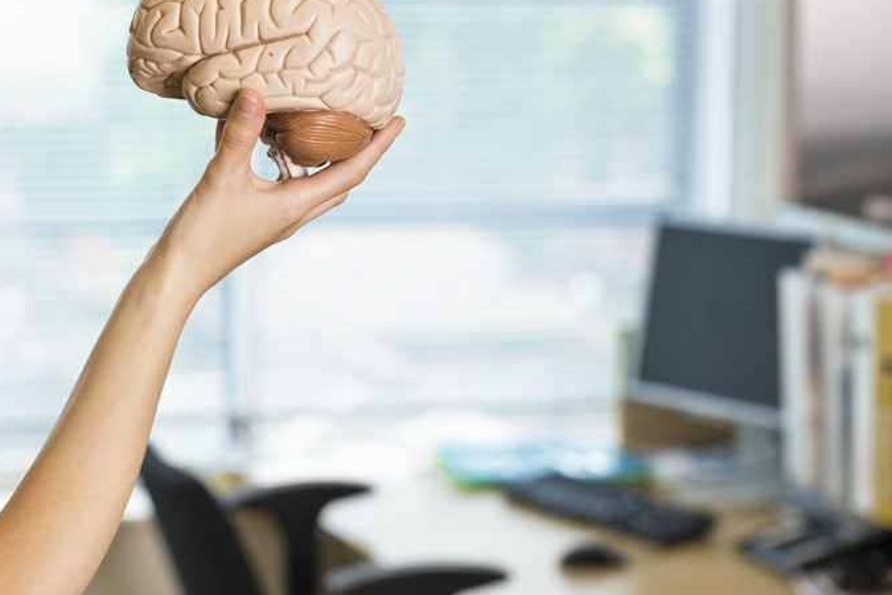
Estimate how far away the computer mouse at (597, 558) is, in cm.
260.5
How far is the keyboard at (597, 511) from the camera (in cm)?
287.7
